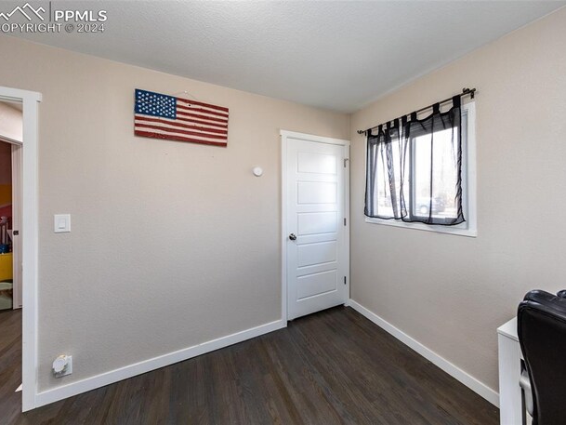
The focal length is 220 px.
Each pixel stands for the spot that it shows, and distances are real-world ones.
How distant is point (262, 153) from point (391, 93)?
1.47 meters

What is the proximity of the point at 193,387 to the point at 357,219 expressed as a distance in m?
2.30

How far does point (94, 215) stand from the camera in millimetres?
1701

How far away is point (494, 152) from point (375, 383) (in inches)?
74.8

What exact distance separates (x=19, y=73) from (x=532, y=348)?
3.07 metres

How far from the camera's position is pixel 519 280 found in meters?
1.37

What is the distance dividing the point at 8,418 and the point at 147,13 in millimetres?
2664

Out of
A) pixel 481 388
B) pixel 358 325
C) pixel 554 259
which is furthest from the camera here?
pixel 358 325

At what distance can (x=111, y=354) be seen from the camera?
176 cm

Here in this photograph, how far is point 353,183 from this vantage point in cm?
281

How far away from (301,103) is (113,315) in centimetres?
267

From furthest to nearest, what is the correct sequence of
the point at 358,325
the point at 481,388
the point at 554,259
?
the point at 358,325 → the point at 481,388 → the point at 554,259

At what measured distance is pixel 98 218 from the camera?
5.63ft

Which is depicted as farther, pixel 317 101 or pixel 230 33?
pixel 317 101

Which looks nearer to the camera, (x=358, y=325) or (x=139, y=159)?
(x=139, y=159)

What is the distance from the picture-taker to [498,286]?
1473 millimetres

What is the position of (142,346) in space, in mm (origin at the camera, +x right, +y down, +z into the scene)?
(-1156, 1107, 1855)

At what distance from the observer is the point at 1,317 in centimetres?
261

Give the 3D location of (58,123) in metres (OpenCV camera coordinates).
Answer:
(-1.58, -0.63, 1.60)

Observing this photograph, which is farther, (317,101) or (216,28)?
(317,101)

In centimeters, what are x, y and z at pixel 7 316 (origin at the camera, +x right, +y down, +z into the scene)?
(-318, 120, 264)

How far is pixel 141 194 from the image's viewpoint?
1837 millimetres

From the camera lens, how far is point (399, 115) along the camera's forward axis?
2.17 meters
